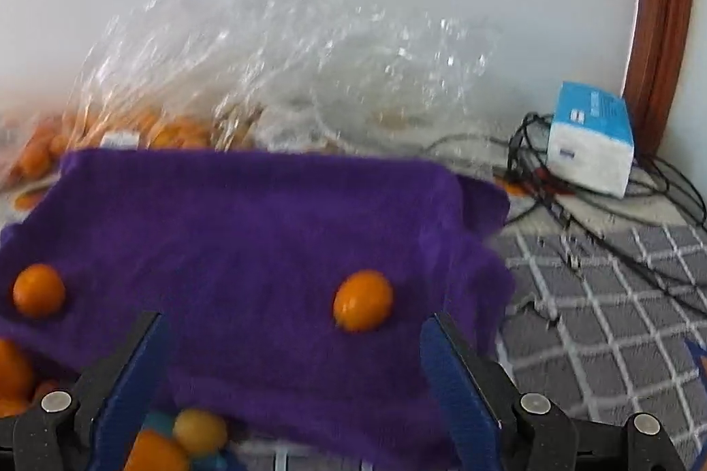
[request] If this image were projected onto a thin screen and watched from behind the screen, would the smaller orange at (364, 297) appear to the right or left of the yellowish fruit at (198, 431)?
a. left
b. right
[reply] a
[request] Once the image is turned upside down by a half-turn rotation, is the yellowish fruit at (198, 431) on the right or left of the smaller orange at (364, 297)?
a. left
b. right
[reply] b
[request] If the screen darkens row by row starting at the top, which of the yellowish fruit at (198, 431) or the smaller orange at (364, 297) goes dark first?
a. the yellowish fruit
b. the smaller orange
[reply] b
